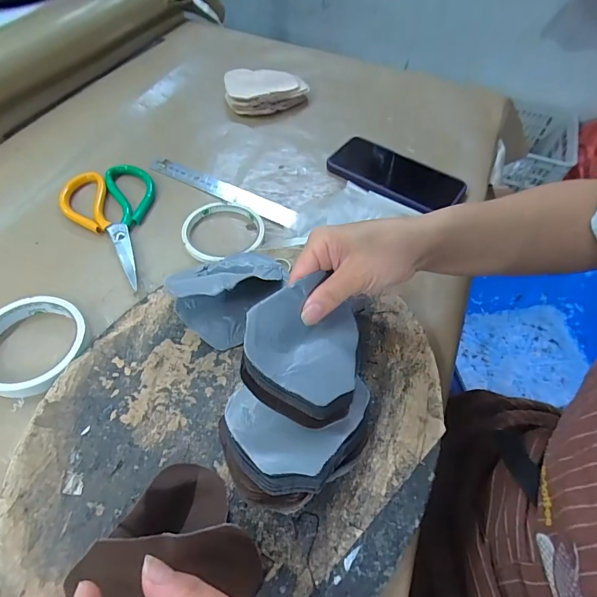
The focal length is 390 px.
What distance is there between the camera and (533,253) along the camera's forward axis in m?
0.340

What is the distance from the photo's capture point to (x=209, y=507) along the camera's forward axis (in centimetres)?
26.4

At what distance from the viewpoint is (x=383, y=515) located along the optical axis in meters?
0.268

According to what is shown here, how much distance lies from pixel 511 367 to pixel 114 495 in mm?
1104

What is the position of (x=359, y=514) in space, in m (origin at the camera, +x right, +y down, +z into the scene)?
(0.043, 0.149, 0.268)

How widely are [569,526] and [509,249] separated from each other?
0.206m

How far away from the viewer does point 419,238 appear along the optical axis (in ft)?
0.976

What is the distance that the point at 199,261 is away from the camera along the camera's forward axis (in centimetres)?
40.9

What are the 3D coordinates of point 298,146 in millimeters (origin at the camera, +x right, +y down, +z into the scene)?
(0, -205, 531)

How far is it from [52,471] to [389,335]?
28.1 centimetres

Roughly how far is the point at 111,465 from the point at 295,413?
5.48 inches

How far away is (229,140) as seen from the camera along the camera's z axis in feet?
1.712

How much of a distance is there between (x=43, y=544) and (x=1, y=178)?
64.6 centimetres

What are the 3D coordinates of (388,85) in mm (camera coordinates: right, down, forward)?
(138, -327, 603)

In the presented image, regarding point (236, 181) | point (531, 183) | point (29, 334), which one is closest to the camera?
point (29, 334)

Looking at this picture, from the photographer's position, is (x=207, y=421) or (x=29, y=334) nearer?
(x=207, y=421)

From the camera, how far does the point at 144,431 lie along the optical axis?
0.965ft

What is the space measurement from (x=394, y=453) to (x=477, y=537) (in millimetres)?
121

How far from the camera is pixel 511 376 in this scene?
3.553ft

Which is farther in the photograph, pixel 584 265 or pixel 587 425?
pixel 584 265

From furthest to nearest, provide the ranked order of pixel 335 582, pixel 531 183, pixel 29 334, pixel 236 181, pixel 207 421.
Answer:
pixel 531 183, pixel 236 181, pixel 29 334, pixel 207 421, pixel 335 582

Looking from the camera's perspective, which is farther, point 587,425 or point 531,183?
point 531,183

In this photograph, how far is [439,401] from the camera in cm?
31.8
